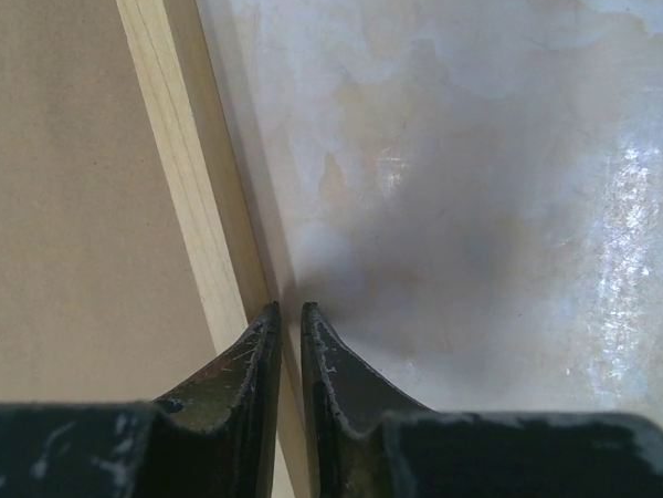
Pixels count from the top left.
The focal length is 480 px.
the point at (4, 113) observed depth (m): 0.164
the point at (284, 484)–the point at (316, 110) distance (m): 0.117
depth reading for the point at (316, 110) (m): 0.131
